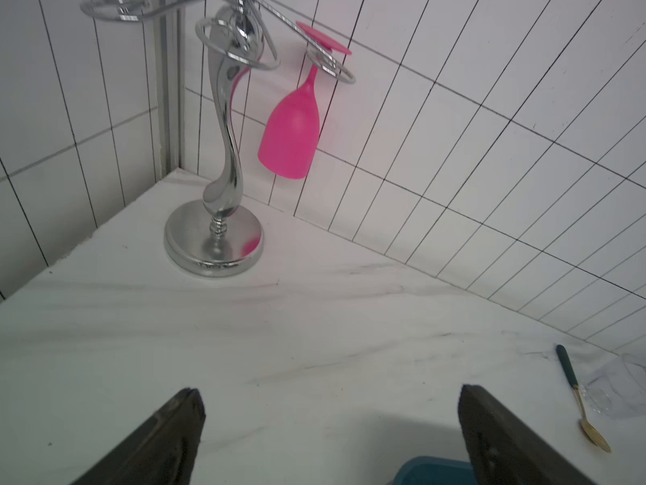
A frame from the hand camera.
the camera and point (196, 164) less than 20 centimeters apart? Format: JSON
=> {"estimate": false}
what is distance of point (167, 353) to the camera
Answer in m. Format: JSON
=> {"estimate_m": 0.309}
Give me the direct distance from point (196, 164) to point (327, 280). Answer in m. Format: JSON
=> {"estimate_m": 0.338}
